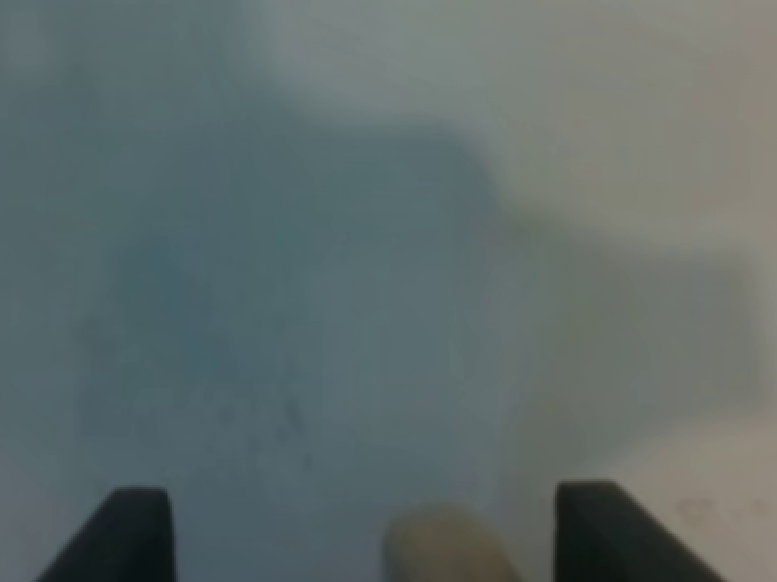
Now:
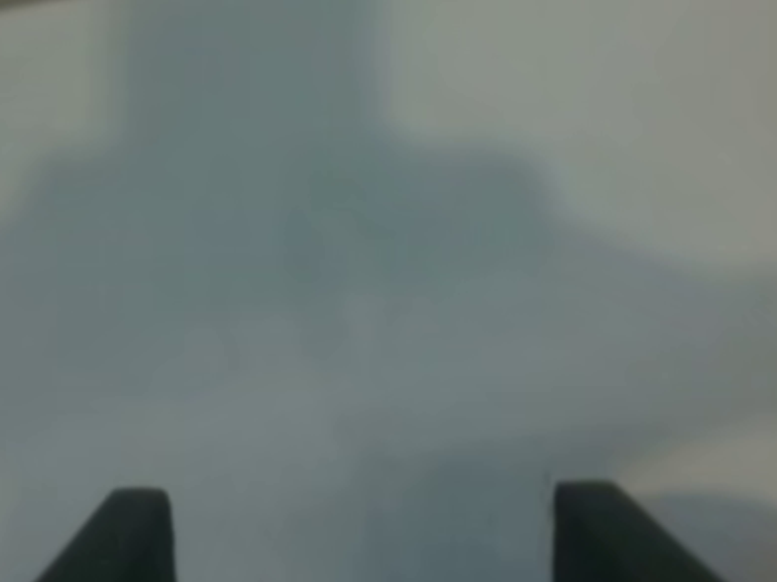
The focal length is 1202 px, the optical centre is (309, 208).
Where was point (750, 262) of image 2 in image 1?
[554, 153]
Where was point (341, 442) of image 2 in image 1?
[82, 329]
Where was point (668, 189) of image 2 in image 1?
[476, 66]
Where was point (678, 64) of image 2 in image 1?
out of view
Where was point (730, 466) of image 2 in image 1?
[514, 373]
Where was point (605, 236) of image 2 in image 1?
[402, 114]
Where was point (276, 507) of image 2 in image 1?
out of view
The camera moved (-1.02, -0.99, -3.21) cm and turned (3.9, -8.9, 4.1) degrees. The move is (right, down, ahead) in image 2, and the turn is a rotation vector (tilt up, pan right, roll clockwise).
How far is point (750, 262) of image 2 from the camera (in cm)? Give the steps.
Match in image 1: (554, 153)
Lens distortion: small
With the camera's turn undone = (554, 153) rotated by (-3.9, 8.9, -4.1) degrees = (754, 209)
Shift in y = 209 - 262 = -53 px
Pixels from centre = 209 - 208 = 1 px
Depth = (focal length * move down - pixels from centre * move ahead) / shift = (1202 * (-0.99) - 1 * (-3.21)) / (-53) = (-1189.98 - (-3.21)) / (-53) = -1186.77 / (-53) = 22.4 cm
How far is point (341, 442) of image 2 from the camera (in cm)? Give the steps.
Match in image 1: (82, 329)
Lens distortion: small
With the camera's turn undone = (82, 329) rotated by (-3.9, 8.9, -4.1) degrees = (282, 419)
Shift in x = 282 - 341 = -59 px
Pixels from centre = 282 - 309 = -27 px
Depth = (focal length * move right - pixels from centre * move ahead) / shift = (1202 * (-1.02) - (-27) * (-3.21)) / (-59) = (-1226.04 - 86.67) / (-59) = -1312.71 / (-59) = 22.2 cm
